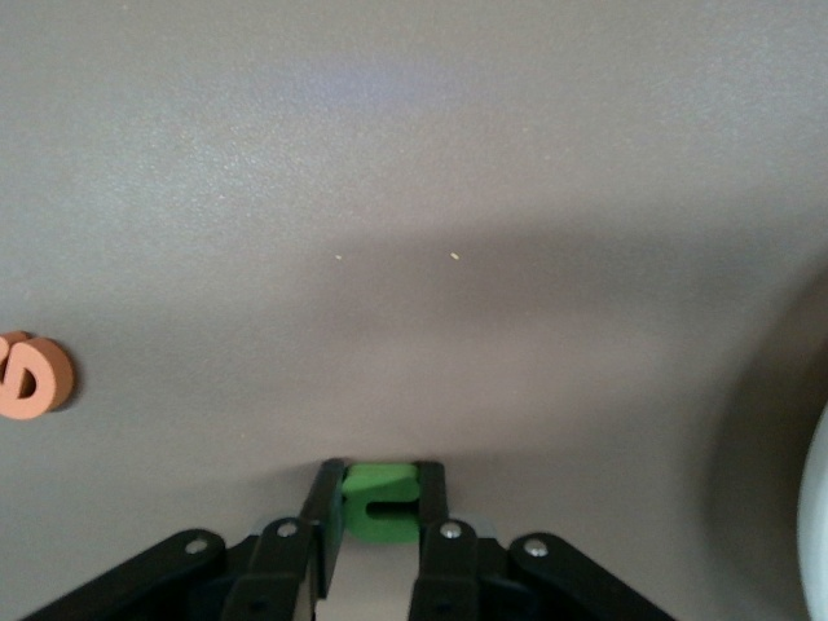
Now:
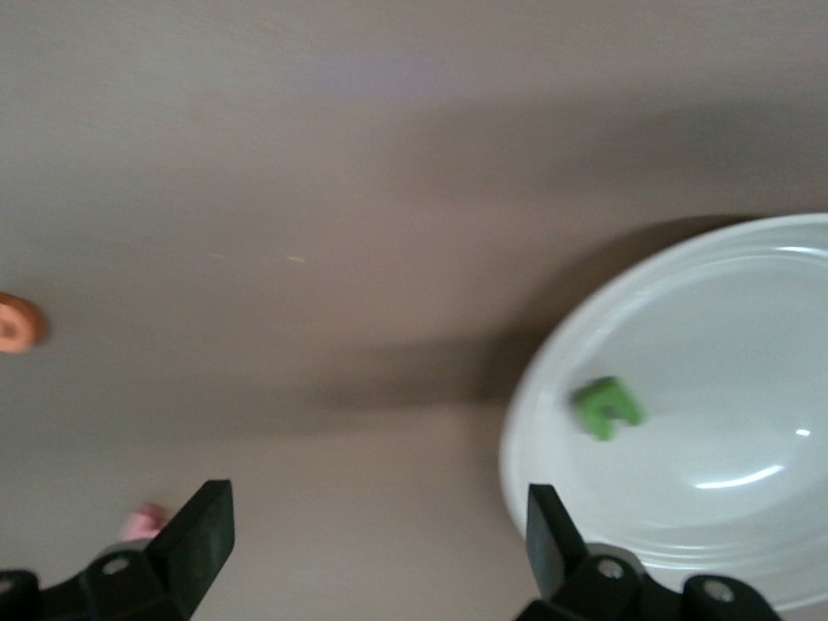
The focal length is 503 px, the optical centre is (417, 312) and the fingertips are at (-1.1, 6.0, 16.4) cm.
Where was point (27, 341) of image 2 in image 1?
[51, 397]
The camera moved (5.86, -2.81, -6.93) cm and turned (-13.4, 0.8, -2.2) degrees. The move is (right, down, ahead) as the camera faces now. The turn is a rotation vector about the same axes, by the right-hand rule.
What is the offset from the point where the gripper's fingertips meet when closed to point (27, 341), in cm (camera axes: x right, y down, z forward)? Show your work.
Match in image 1: (51, 397)
Lens distortion: small
With the camera's turn undone = (51, 397) rotated by (13.4, -0.8, 2.2) degrees = (43, 265)
Disparity in y = 265 − 341 = -76 px
Pixels from centre = 265 − 312 = -47 px
Depth = (focal length × move down − pixels from centre × move ahead) ÷ disparity = (503 × (-2.81) − (-47) × (-6.93)) ÷ (-76) = (-1413.43 − 325.71) ÷ (-76) = -1739.14 ÷ (-76) = 22.9 cm
Right of the camera ≈ -18.0 cm
Down from the camera ≈ 1.3 cm
From the fingertips = (right, down, depth) − fingertips = (-18.0, 1.3, 22.9) − (-1.1, 6.0, 16.4) = (-16.9, -4.7, 6.5) cm
Would closing now pinch that exact spot? no
